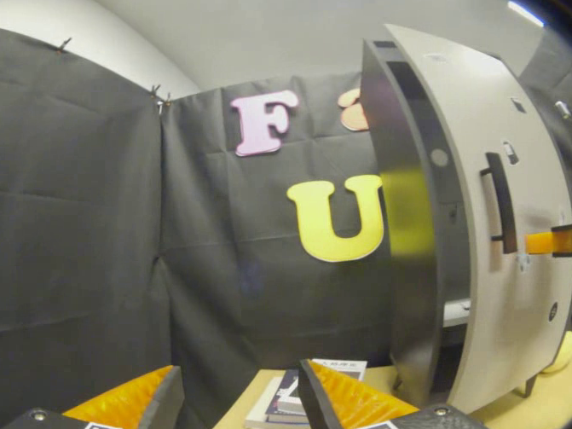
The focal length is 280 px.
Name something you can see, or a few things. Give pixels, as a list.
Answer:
- small cabinet [467, 210]

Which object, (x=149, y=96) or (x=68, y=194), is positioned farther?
(x=149, y=96)

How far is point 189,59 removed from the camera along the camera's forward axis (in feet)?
3.599

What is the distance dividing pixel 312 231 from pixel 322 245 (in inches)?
1.38

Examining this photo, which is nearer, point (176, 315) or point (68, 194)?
point (68, 194)

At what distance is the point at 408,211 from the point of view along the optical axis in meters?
0.309

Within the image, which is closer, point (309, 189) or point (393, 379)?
point (393, 379)

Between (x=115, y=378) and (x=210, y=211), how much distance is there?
16.25 inches

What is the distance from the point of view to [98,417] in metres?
0.055

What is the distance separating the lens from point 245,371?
46.7 cm

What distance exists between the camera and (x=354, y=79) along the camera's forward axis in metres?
0.618

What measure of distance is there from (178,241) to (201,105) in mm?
406

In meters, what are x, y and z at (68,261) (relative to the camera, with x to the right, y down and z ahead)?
(-0.326, 0.074, 0.310)

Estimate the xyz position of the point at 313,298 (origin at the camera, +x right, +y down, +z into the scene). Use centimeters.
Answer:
(5.4, 17.3, 48.2)

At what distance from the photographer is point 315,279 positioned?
0.489 meters

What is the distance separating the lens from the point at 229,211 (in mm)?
541

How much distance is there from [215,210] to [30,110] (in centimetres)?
43.4

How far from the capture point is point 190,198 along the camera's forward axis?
55.4cm
